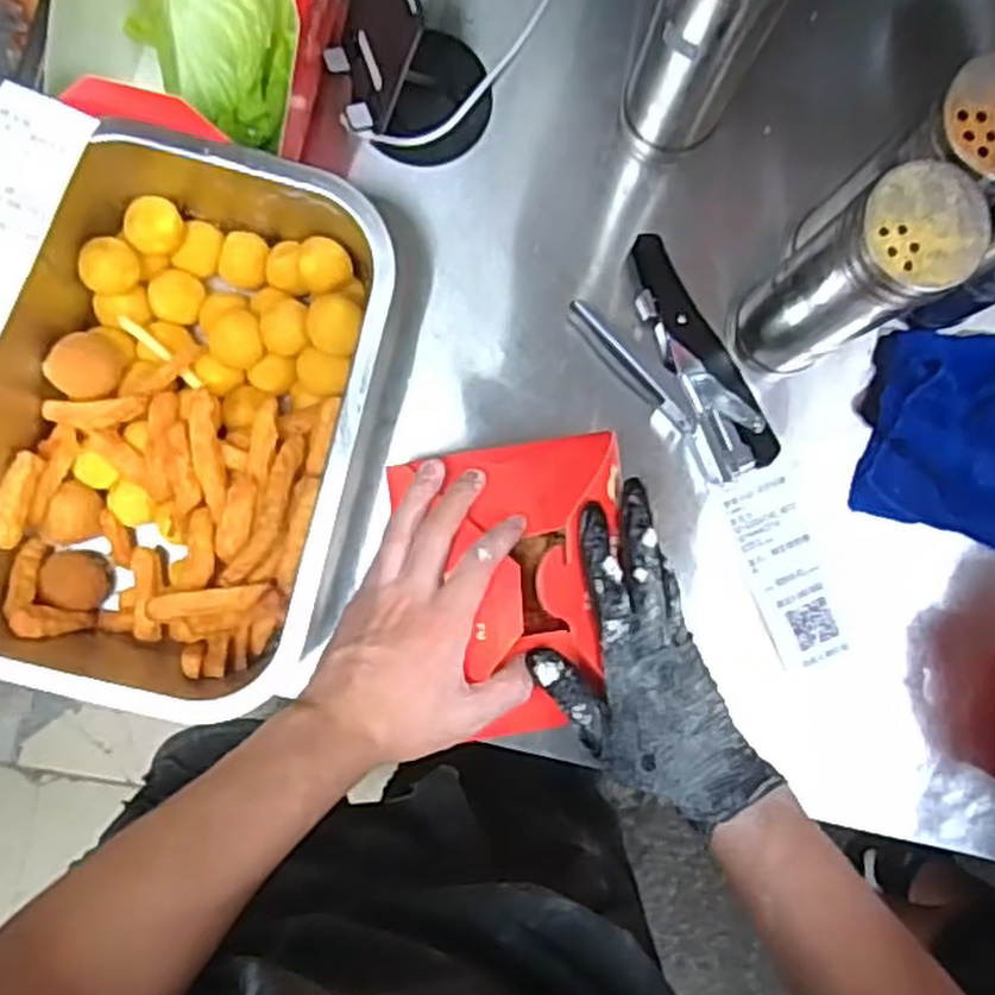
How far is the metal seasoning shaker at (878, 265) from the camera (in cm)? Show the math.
Opposite edges: (759, 371), (975, 183)
Real size ≈ 16.1 cm
Apparent size = sqrt((975 - 759)^2 + (371 - 183)^2) = 286 px
Focal length ≈ 910 px
Depth = focal length * real size / apparent size = 910 * 16.1 / 286 = 51.2 cm
